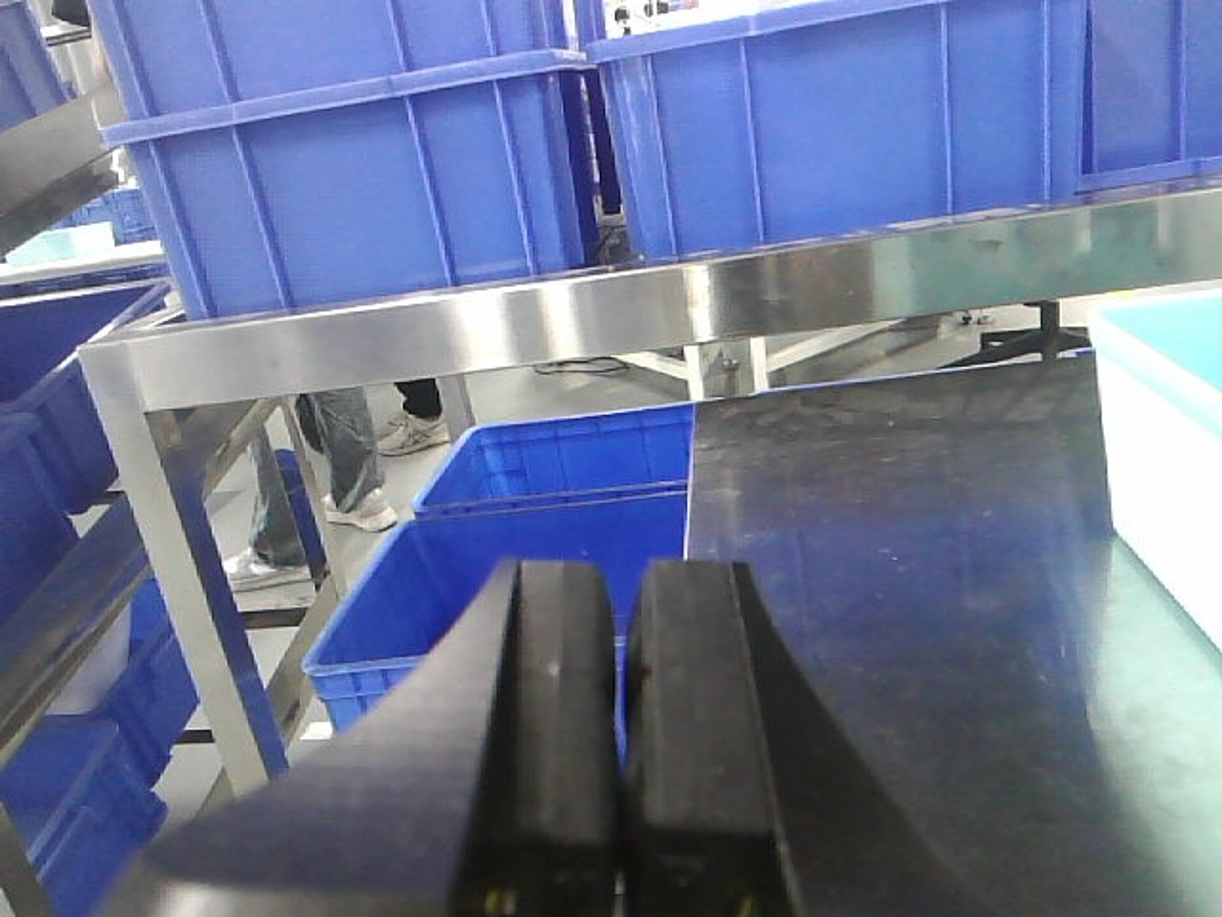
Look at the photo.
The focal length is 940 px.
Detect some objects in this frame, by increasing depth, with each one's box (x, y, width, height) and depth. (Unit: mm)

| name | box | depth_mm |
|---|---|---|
| white box | [1090, 292, 132, 356] | 347 |
| stainless steel table | [689, 357, 533, 560] | 435 |
| blue plastic bin | [588, 0, 498, 258] | 677 |
| blue plastic bin | [105, 52, 487, 265] | 695 |
| stainless steel table | [82, 180, 1140, 615] | 719 |
| blue plastic bin | [1085, 0, 137, 189] | 755 |
| blue plastic bin | [0, 724, 166, 193] | 1078 |
| blue plastic bin | [304, 493, 381, 237] | 1145 |
| blue plastic bin | [46, 581, 153, 204] | 1283 |
| blue plastic bin | [0, 283, 170, 229] | 1381 |
| blue plastic bin | [414, 403, 279, 115] | 1469 |

